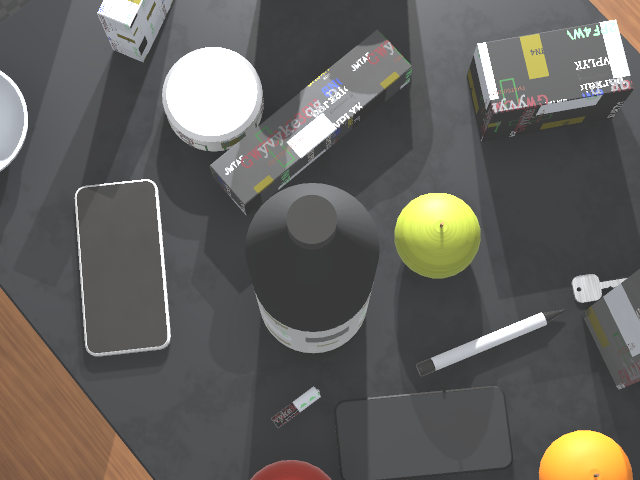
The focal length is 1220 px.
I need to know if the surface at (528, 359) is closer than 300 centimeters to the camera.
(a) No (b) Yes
(b) Yes
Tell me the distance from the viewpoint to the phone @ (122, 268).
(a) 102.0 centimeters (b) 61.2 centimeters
(a) 102.0 centimeters
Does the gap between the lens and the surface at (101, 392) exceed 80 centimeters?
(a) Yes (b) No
(a) Yes
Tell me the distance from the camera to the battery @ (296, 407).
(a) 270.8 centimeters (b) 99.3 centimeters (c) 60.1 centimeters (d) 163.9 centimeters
(b) 99.3 centimeters
